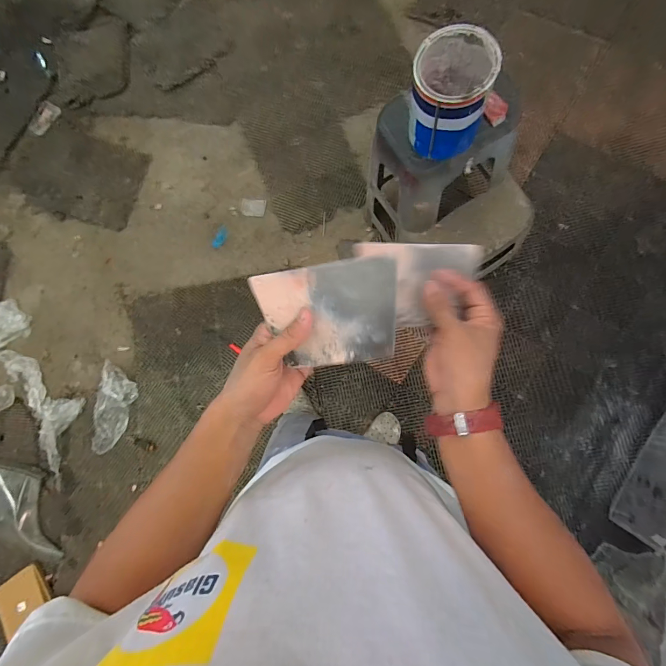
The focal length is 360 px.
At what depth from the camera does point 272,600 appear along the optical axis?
223 millimetres

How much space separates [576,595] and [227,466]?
328 mm

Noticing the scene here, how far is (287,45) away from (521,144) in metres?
1.154

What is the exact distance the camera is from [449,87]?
34.14 inches

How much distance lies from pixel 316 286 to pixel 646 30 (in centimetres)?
212.0

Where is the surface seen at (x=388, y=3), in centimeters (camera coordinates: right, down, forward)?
(25.1, -148.5, 162.1)

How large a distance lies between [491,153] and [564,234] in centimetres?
60.4

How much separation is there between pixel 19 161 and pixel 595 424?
8.924ft

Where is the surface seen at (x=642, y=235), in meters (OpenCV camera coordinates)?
(1.177, -0.371, 1.367)

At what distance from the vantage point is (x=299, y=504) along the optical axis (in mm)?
332

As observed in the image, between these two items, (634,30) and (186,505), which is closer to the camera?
(186,505)

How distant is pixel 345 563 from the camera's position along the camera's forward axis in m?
0.262

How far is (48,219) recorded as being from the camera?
1.687 meters

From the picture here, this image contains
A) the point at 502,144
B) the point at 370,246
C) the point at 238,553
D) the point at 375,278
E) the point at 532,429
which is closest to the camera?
the point at 238,553

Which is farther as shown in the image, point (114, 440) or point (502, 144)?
point (114, 440)

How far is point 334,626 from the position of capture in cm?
21.3

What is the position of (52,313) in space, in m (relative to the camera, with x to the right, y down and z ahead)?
(-1.398, -0.095, 1.792)

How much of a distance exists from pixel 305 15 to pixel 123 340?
1.702 m

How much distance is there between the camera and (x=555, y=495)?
1.284m

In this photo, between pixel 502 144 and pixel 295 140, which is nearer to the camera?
pixel 502 144

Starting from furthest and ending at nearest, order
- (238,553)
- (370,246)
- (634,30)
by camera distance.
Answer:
(634,30)
(370,246)
(238,553)

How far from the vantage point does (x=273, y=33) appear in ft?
5.388

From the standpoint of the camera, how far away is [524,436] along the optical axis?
1.345m
